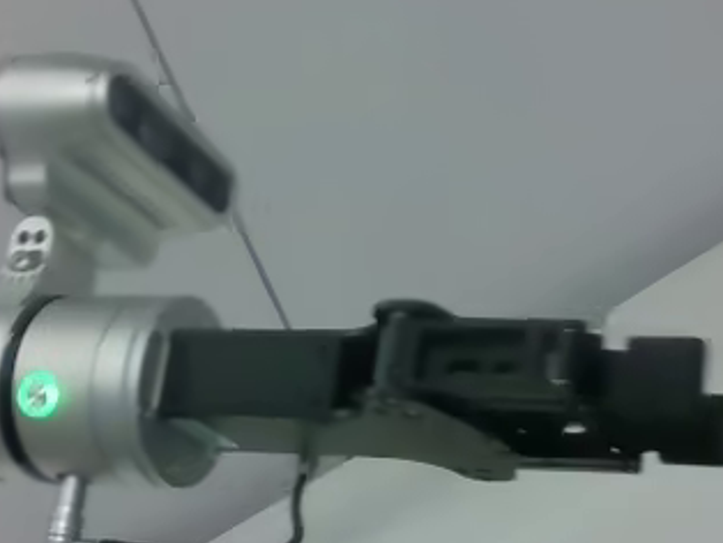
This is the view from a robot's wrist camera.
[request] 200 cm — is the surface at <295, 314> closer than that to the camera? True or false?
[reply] true
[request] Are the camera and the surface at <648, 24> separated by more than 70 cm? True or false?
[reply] true
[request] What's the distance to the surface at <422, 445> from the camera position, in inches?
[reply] roughly 15.3 in
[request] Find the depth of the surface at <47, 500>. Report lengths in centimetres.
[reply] roughly 83.3 cm
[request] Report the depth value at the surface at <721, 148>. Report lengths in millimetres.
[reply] roughly 970 mm
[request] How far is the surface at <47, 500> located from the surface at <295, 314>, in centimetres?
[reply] roughly 19.2 cm
